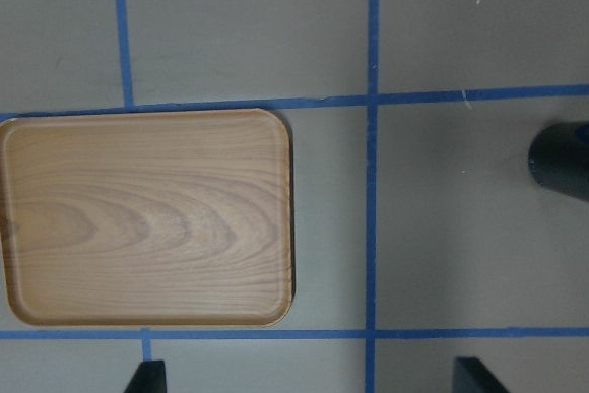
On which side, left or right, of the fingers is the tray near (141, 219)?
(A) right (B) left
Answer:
(B) left
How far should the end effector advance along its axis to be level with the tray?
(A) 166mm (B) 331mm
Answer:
(B) 331mm
